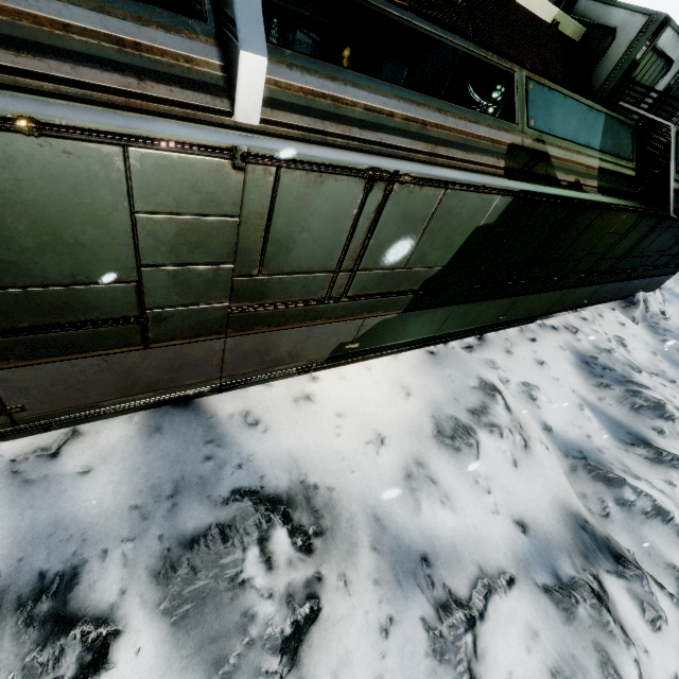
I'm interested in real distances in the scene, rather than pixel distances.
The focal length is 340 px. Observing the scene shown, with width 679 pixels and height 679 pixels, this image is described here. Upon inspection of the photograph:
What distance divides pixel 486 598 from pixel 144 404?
4.11 meters

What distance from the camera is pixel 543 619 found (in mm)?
3652

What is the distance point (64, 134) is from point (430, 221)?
9.87 ft

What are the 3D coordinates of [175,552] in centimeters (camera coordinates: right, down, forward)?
(-141, 184, 293)

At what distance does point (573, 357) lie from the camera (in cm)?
761

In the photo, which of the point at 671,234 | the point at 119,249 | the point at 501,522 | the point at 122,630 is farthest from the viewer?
the point at 671,234

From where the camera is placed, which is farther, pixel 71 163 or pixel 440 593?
pixel 440 593

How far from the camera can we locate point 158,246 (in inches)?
96.2

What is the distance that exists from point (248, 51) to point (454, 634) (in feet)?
15.9

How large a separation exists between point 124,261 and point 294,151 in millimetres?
1441

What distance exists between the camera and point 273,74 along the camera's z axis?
2.47m

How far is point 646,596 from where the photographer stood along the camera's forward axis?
4.21 m

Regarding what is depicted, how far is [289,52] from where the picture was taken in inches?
99.3

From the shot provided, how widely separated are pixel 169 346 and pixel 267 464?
1674mm

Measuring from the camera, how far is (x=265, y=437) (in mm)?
4020

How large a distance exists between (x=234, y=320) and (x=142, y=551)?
2153 mm

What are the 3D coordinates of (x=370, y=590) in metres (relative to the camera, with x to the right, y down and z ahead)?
(0.30, 2.40, 3.25)

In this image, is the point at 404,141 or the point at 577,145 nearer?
the point at 404,141

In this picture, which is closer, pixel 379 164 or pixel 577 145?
pixel 379 164

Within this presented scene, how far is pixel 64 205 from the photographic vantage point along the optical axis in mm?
1995

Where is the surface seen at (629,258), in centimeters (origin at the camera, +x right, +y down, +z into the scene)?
(650, -182, 760)

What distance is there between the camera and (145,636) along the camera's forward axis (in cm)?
250

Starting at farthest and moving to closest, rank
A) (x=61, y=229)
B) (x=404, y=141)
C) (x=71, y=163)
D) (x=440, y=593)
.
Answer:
(x=440, y=593) → (x=404, y=141) → (x=61, y=229) → (x=71, y=163)
